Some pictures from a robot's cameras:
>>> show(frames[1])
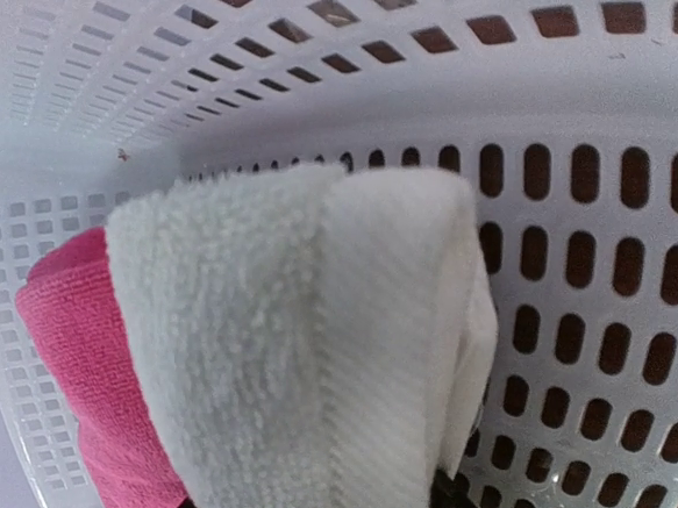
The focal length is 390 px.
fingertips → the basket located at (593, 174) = 4 in.
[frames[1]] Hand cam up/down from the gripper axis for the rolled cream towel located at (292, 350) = Up.
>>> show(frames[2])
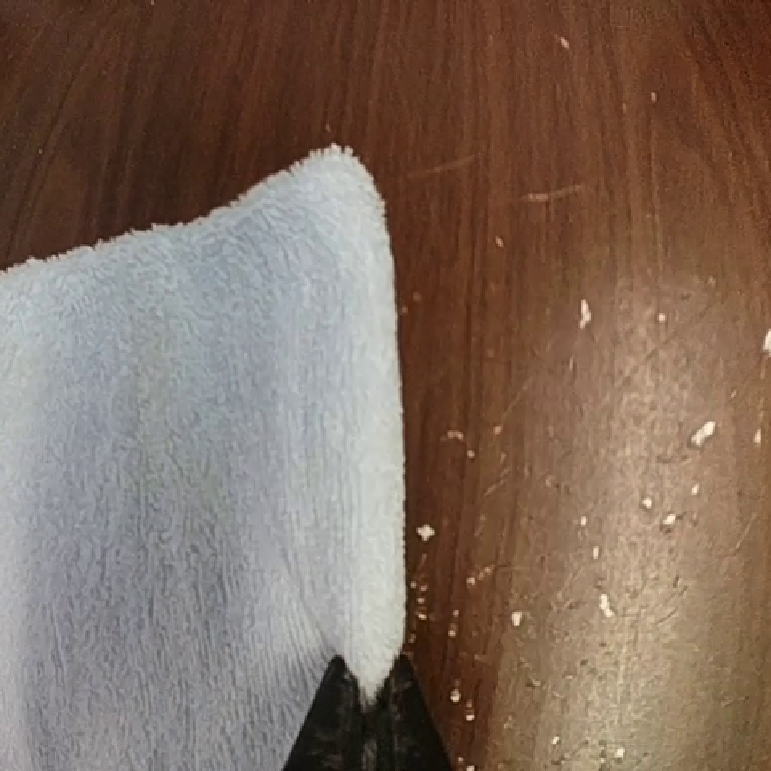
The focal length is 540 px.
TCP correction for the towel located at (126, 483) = 2 in left; 1 in up.
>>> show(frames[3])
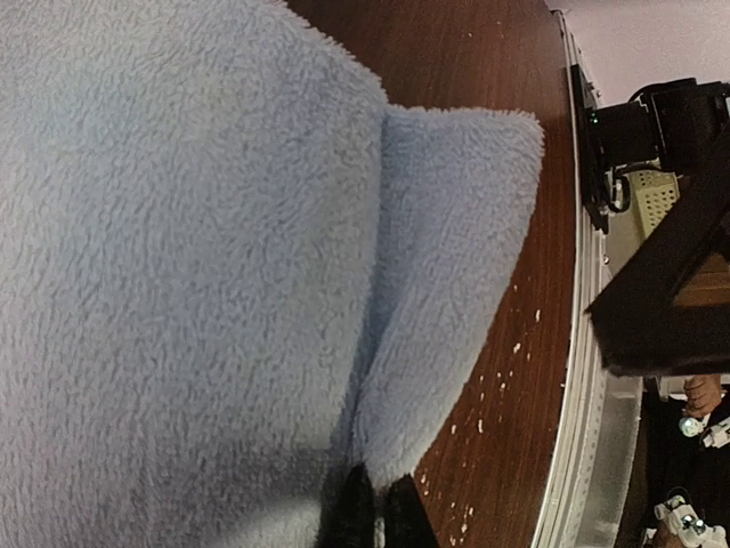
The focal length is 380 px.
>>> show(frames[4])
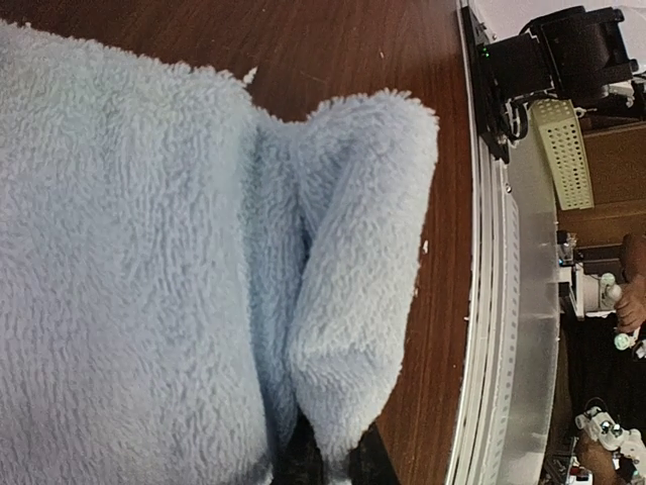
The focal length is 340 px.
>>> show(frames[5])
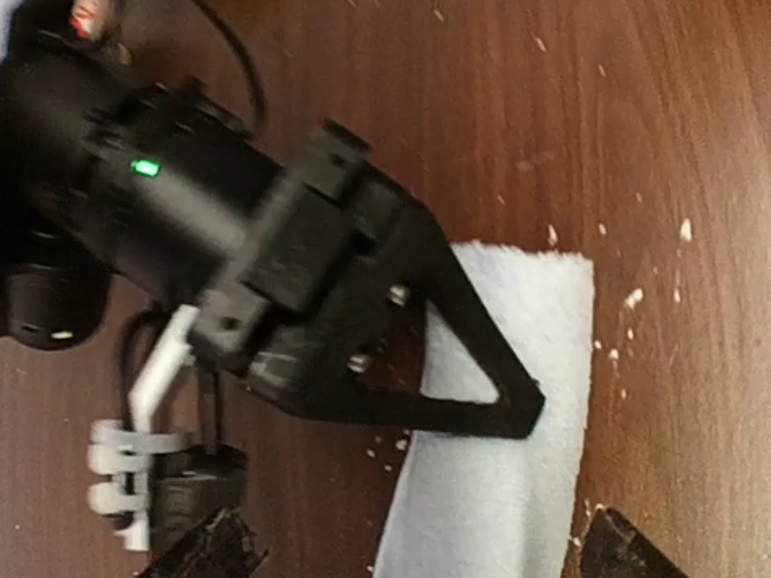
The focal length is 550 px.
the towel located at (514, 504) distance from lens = 7 in.
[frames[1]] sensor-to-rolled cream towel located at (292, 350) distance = 2 in.
